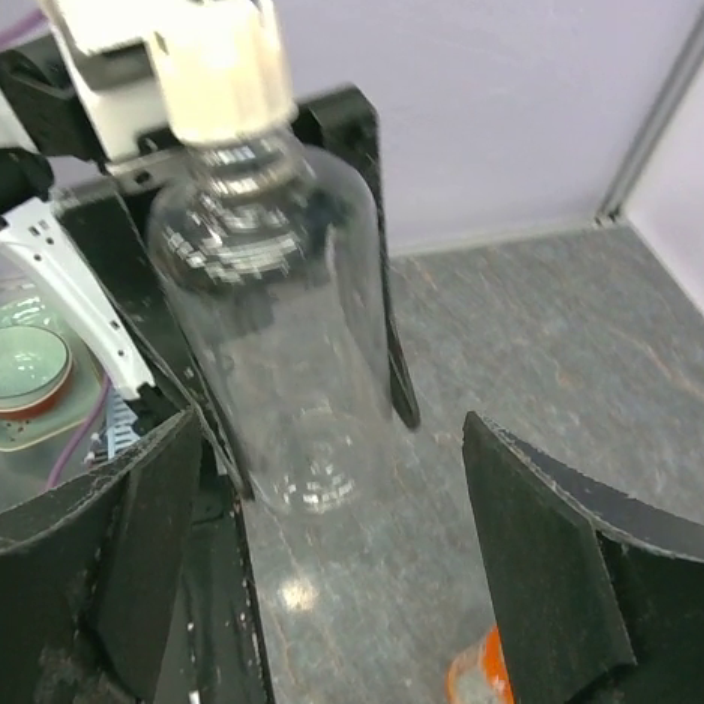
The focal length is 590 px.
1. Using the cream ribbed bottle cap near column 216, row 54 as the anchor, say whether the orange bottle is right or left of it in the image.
Right.
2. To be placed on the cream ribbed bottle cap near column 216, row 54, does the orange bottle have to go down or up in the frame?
Up.
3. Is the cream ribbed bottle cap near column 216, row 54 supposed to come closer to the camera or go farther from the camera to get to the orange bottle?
Farther.
